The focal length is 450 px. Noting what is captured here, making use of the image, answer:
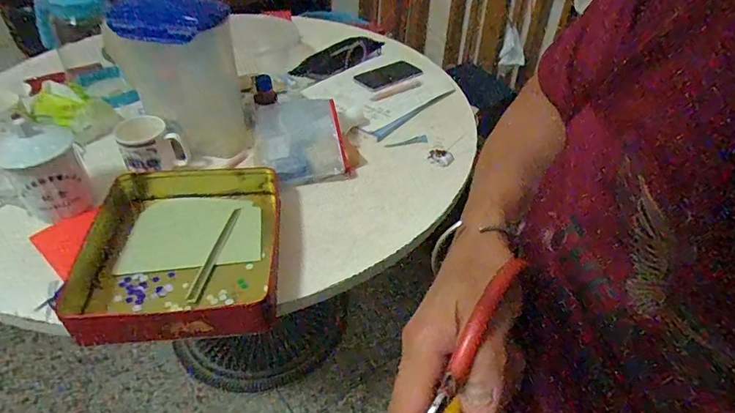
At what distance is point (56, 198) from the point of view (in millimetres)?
650

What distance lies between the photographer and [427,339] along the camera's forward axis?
25.0cm

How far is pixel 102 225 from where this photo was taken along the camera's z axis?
0.67 m

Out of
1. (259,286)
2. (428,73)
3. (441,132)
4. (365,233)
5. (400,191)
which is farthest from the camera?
(428,73)

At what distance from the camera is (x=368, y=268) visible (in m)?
0.64

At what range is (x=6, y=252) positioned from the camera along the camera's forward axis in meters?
0.82

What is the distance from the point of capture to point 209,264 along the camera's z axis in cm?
61.1

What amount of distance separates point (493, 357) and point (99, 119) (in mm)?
848

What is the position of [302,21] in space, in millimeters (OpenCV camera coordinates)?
(-167, -476, 1169)

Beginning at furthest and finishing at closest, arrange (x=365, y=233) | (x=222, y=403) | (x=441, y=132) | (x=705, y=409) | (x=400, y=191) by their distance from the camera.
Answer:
(x=222, y=403) > (x=441, y=132) > (x=400, y=191) > (x=365, y=233) > (x=705, y=409)

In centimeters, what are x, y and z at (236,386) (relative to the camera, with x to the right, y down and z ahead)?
(-35.4, 48.6, 123.0)

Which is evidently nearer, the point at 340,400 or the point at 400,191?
the point at 400,191

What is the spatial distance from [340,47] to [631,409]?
1.00 m

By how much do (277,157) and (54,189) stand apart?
0.32 meters

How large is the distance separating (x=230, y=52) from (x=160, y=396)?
908 mm

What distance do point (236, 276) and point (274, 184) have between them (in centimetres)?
17.4

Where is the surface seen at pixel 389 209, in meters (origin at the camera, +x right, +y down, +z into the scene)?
(0.034, 0.005, 0.723)

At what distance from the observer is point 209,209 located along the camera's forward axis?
72.5cm

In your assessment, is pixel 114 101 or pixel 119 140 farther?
pixel 114 101

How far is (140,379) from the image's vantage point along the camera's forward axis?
1.22 m

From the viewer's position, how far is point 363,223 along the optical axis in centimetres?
69.8

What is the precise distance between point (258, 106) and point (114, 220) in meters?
0.32

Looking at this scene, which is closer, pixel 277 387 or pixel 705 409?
pixel 705 409
